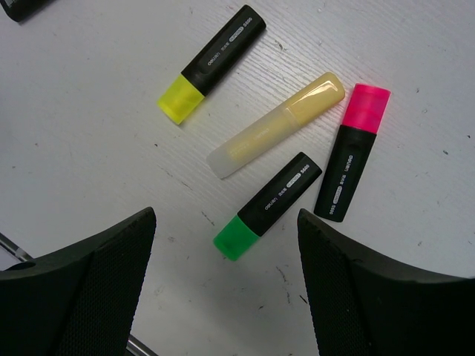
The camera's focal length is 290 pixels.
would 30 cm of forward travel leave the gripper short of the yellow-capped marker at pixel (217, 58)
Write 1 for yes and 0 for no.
0
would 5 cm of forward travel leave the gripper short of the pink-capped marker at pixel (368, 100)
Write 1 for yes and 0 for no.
1
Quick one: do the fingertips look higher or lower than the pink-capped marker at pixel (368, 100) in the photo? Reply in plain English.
The fingertips are lower in the photo.
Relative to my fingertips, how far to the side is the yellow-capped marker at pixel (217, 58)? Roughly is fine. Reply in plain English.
To be in line with the yellow-capped marker at pixel (217, 58), the fingertips should slide 1 cm left.
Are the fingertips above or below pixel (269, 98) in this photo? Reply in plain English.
In the photo, the fingertips are below pixel (269, 98).
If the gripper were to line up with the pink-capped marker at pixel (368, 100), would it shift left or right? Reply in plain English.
The pink-capped marker at pixel (368, 100) is positioned to the gripper's right.
